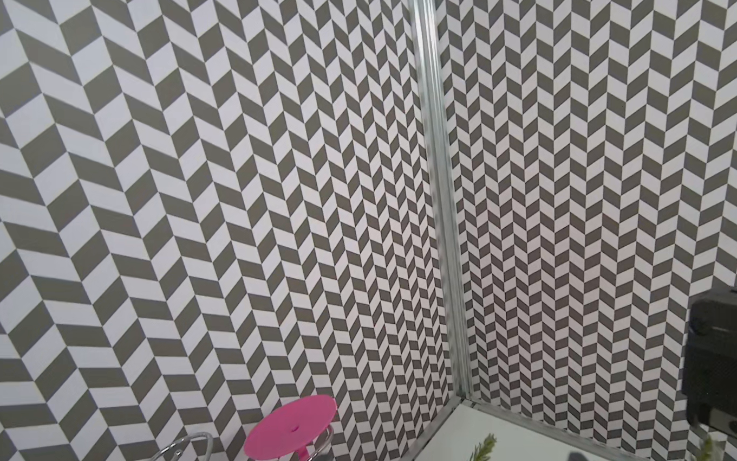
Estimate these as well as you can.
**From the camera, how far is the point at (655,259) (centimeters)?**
47.3 cm

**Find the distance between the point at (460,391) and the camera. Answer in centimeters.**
78.4 cm

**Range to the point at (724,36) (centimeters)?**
37.0 cm

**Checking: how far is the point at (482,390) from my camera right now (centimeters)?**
76.4 cm

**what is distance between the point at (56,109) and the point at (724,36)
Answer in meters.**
0.661 m

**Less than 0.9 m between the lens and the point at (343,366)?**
Yes

